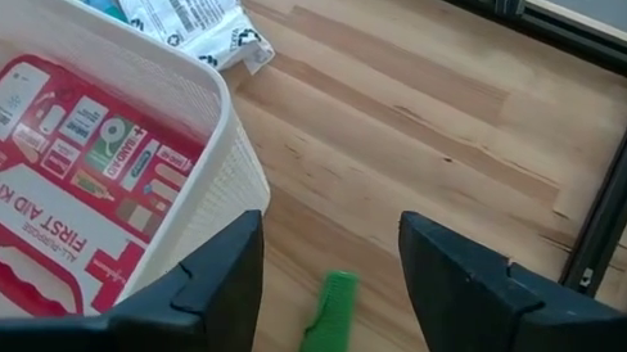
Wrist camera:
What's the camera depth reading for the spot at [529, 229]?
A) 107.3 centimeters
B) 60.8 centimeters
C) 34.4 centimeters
C)

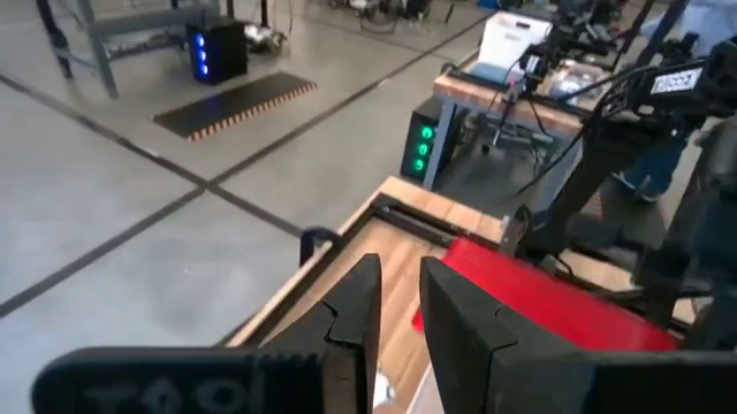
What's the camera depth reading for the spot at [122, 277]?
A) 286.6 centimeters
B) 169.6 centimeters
B)

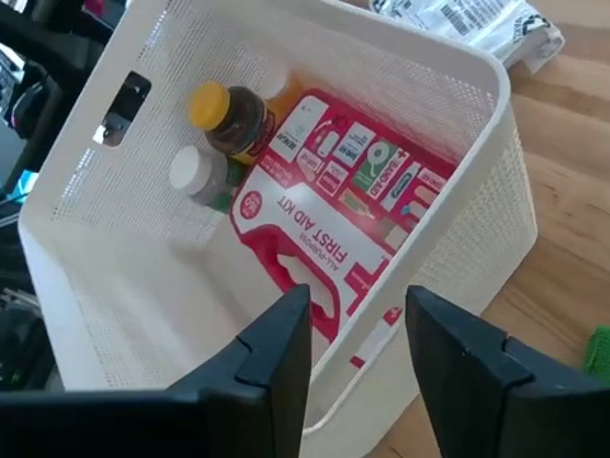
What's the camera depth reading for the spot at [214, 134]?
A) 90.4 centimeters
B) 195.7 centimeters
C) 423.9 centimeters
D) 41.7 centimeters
D)

